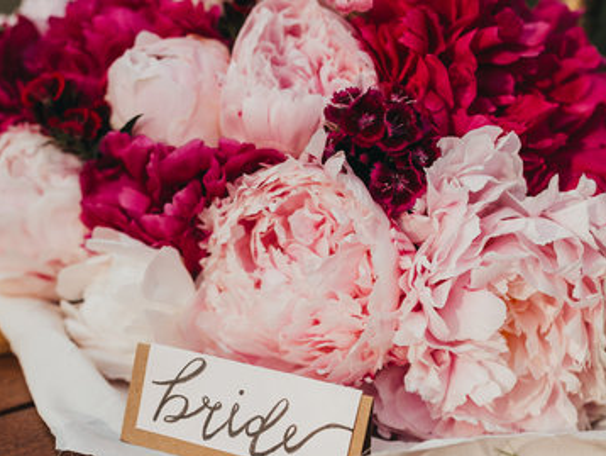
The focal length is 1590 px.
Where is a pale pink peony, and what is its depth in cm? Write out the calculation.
Location: (510, 309)
Edge pixels: (462, 434), (554, 183)
Span in the image = √((554 - 462)² + (434 - 183)²) = 267 px
Actual span ≈ 9.7 cm
Depth = focal length · actual span / span in the image = 1590 · 9.7 / 267 = 57.8 cm
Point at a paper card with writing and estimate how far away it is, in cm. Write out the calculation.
Location: (241, 412)
Edge pixels: (129, 395), (366, 431)
Span in the image = √((366 - 129)² + (431 - 395)²) = 240 px
Actual span ≈ 8.9 cm
Depth = focal length · actual span / span in the image = 1590 · 8.9 / 240 = 59.0 cm
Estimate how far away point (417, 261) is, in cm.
58.2
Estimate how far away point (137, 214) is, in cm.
63.4
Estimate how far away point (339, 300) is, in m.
0.586
